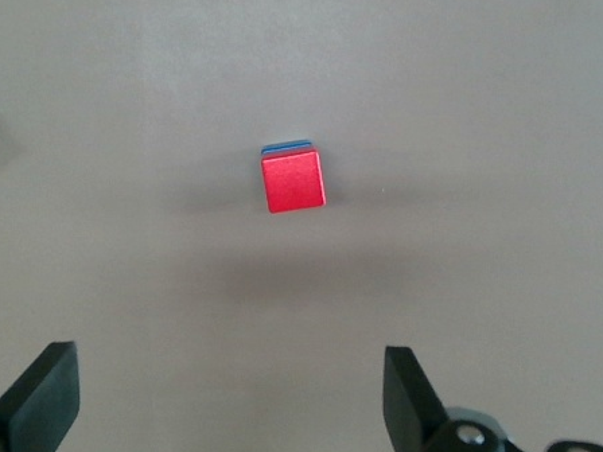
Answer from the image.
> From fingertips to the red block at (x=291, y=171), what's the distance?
304 millimetres
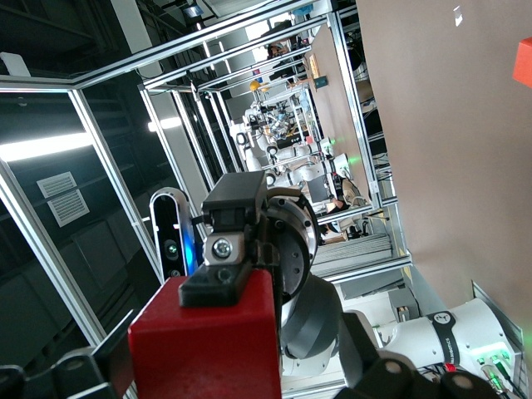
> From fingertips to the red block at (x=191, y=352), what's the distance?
63 millimetres
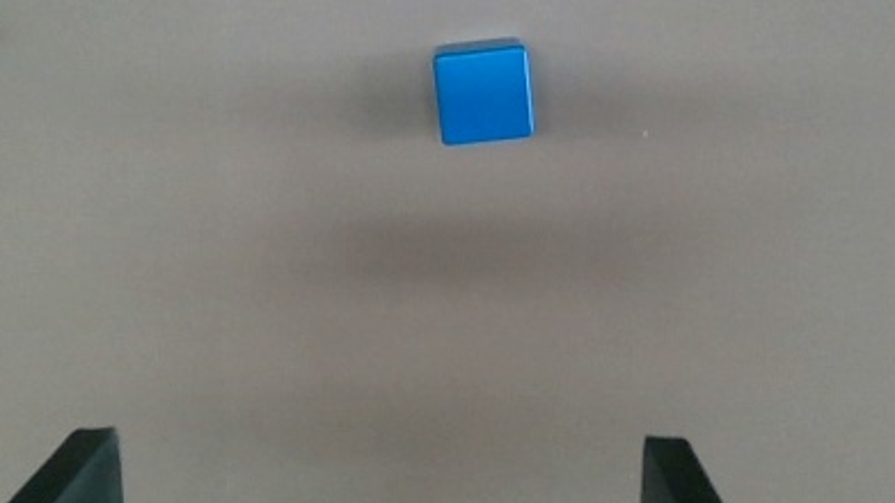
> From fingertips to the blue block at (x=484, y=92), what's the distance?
323 millimetres
